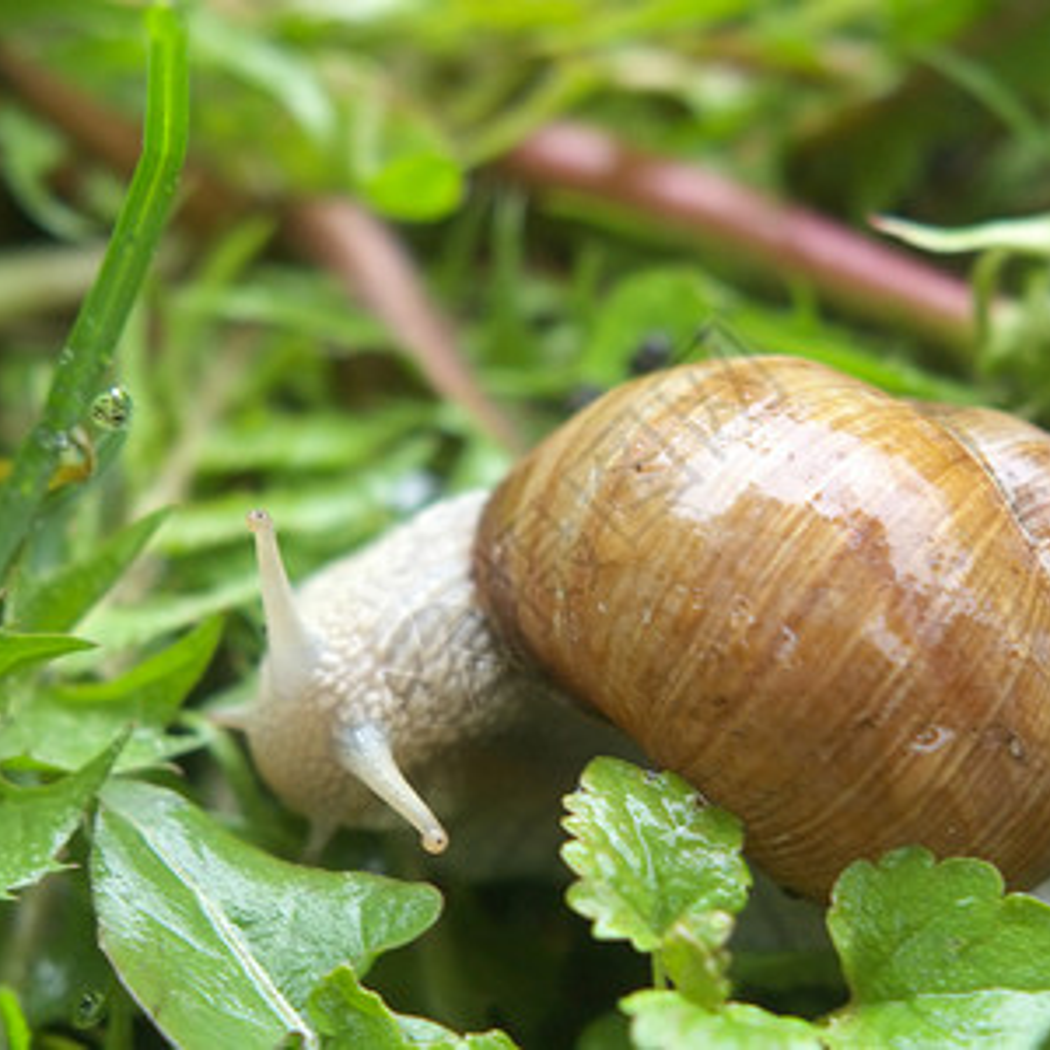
How far away does the serrated green leaf near (649, 855) sit from the point where this was shot? A rough figure will do. Reply in plain English.
=> About 0.13 m.
What's the z-distance of the surface at (442, 677) from the camera? A rough figure will do. Reply in plain English.
=> 0.14 m, roughly.
Compare the surface at (628, 834) with the surface at (337, 120): which one is closer to the camera? Reply in plain English.
=> The surface at (628, 834).
